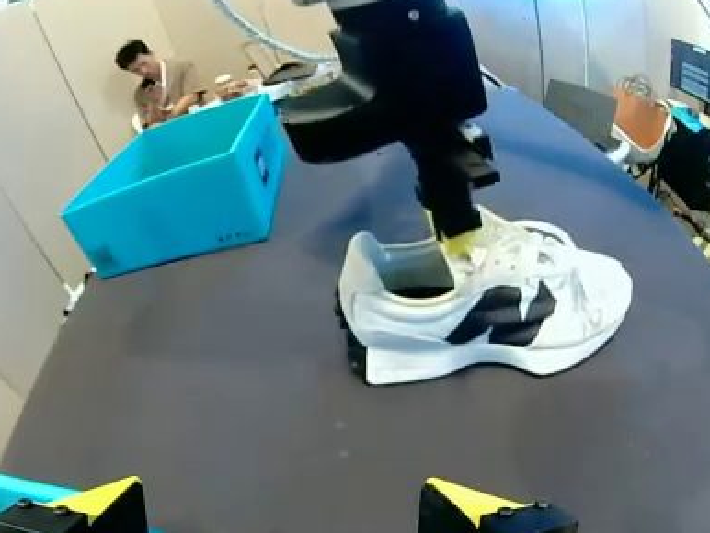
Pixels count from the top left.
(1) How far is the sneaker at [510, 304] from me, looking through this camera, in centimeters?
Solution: About 28.5 cm.
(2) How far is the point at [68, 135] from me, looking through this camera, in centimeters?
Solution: About 178.4 cm.
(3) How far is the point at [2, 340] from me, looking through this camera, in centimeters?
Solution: About 108.9 cm.
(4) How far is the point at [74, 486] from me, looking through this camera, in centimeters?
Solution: About 26.4 cm.
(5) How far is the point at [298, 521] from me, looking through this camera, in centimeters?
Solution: About 23.8 cm.
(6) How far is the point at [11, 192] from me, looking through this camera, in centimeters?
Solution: About 136.2 cm.
